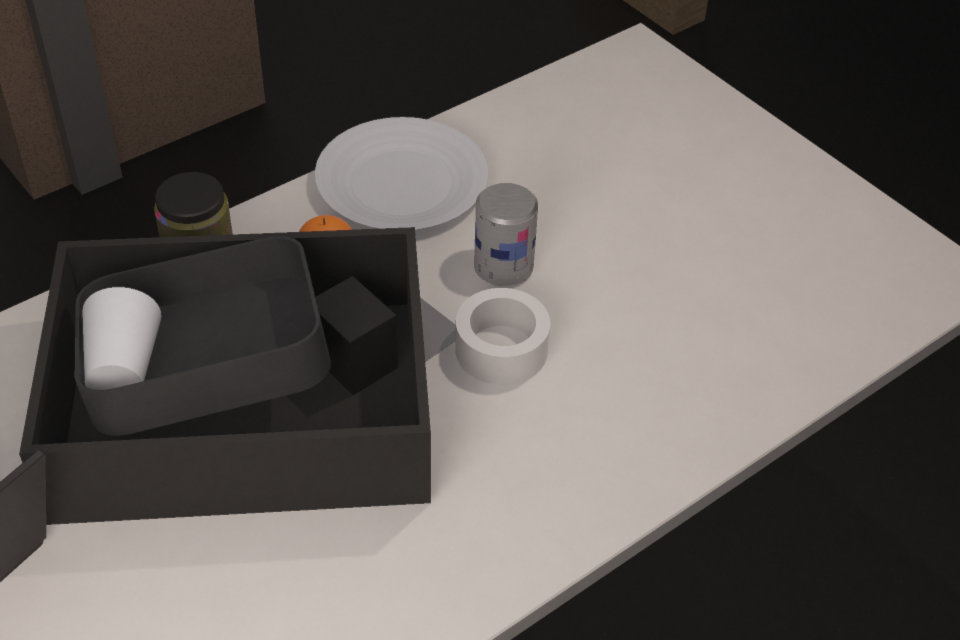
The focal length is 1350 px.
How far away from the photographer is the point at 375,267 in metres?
1.57

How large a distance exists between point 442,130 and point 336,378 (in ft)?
1.47

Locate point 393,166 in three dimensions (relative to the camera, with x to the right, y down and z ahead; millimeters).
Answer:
(-115, -204, 1796)

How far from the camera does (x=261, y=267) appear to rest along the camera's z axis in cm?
152.2

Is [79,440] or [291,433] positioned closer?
[291,433]

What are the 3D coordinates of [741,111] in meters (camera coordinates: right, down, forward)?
(0.368, -0.294, 1.902)

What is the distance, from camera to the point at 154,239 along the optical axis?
4.989 ft

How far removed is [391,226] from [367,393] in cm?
26.1

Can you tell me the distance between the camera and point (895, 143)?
10.407 feet

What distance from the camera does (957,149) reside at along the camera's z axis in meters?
3.16

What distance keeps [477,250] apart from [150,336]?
421mm

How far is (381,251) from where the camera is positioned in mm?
1554

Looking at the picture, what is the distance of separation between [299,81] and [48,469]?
6.822 feet

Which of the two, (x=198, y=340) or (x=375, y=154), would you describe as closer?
(x=198, y=340)

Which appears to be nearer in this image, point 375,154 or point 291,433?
point 291,433

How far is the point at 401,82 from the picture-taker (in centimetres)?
328.7

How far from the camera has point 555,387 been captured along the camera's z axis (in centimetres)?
154.3

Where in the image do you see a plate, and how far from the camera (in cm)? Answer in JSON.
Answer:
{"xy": [401, 173], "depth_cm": 178.7}
